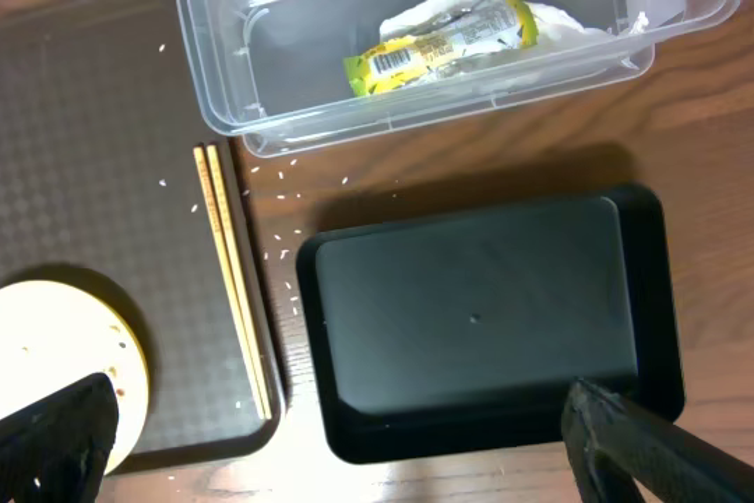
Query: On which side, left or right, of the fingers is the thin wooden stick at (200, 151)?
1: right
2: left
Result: 2: left
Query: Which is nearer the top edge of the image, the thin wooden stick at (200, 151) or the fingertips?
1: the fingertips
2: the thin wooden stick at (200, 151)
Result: 2: the thin wooden stick at (200, 151)
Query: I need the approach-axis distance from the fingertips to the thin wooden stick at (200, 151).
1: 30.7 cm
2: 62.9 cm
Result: 1: 30.7 cm
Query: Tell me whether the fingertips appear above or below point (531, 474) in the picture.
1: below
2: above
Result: 2: above
